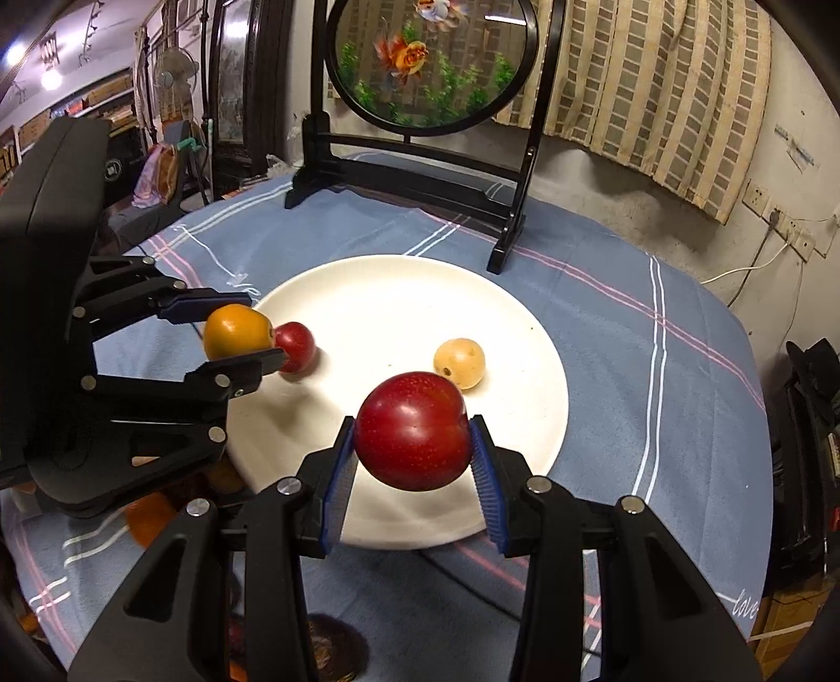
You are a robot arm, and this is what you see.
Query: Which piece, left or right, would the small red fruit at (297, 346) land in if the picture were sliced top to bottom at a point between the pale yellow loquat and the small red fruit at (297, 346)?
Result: left
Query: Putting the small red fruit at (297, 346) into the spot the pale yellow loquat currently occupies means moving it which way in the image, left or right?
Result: right
